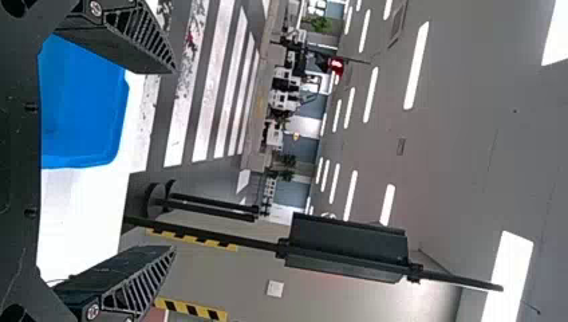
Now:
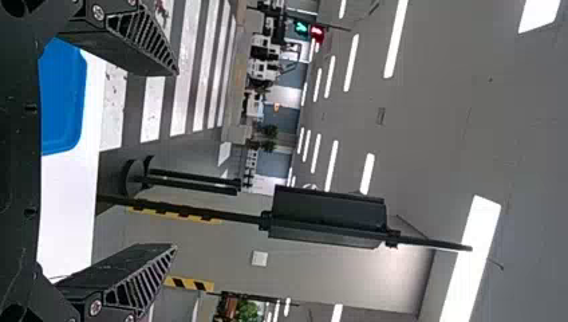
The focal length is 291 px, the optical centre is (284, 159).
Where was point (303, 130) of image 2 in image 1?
[322, 160]
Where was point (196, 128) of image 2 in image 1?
[217, 154]
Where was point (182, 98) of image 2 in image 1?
[206, 125]
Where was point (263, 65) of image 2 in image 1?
[284, 95]
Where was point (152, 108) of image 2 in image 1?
[176, 134]
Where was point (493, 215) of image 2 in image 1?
[525, 253]
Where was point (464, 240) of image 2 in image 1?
[493, 279]
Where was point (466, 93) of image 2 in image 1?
[490, 124]
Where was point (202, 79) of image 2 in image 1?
[226, 108]
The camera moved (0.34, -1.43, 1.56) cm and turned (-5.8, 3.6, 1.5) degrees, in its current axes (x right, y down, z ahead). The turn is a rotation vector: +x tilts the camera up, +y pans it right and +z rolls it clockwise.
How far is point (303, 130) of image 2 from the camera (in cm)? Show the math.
Same point in image 1: (322, 160)
Lens distortion: small
With the camera's turn undone = (322, 160) rotated by (5.8, -3.6, -1.5) degrees = (303, 130)
Disparity in x = 303 − 303 = 0 px, too small to triangulate
Depth ≈ 963.1 cm
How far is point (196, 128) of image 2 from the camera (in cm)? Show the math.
Same point in image 1: (217, 154)
Lens distortion: small
With the camera's turn undone = (217, 154) rotated by (5.8, -3.6, -1.5) degrees = (196, 126)
Disparity in y = 126 − 128 = -2 px, too small to triangulate
Depth ≈ 411.8 cm
